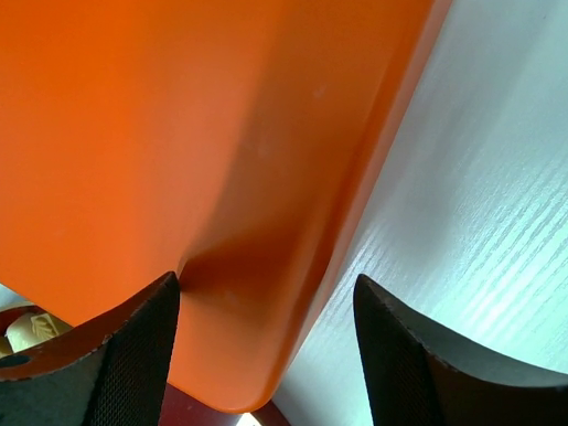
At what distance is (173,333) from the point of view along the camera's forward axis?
5.40 inches

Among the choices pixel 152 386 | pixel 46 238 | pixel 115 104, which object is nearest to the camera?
pixel 152 386

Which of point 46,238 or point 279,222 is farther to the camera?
point 46,238

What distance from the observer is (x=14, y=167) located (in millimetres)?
159

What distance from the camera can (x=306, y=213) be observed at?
0.400 feet

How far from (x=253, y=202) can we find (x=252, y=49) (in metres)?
0.042

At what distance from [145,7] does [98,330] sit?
0.091m

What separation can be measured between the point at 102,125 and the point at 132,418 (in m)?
0.091

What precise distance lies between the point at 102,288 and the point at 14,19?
9.6 cm

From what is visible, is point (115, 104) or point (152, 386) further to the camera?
point (115, 104)

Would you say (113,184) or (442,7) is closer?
(442,7)

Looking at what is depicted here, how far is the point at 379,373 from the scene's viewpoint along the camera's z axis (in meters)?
0.114

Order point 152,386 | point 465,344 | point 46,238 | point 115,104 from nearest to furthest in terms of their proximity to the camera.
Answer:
point 465,344 → point 152,386 → point 115,104 → point 46,238

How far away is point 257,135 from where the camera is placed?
121 millimetres

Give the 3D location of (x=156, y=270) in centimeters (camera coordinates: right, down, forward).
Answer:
(-4.4, 2.0, 14.6)

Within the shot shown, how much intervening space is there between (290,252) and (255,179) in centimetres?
2.4

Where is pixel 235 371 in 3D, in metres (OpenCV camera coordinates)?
(-0.017, 0.054, 0.145)

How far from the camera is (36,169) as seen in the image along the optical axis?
155 mm

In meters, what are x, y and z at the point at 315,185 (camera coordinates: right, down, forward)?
(0.009, -0.007, 0.119)

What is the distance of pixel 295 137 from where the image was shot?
0.118 metres

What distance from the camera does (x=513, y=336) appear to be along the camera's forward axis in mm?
177

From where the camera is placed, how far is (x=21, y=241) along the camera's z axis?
0.551ft

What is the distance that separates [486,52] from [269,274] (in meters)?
0.109
